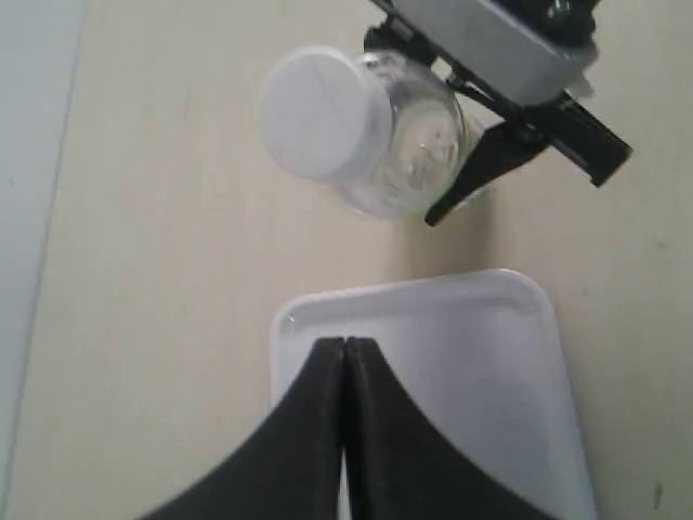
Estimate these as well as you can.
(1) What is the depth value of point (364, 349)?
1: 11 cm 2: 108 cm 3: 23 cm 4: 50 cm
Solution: 1: 11 cm
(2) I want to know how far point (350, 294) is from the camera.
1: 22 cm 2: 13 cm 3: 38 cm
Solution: 3: 38 cm
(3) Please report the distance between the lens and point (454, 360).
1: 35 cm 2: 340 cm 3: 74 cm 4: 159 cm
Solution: 1: 35 cm
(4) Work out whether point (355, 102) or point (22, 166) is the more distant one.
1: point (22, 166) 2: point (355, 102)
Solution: 1: point (22, 166)
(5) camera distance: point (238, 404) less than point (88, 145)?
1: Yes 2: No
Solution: 1: Yes
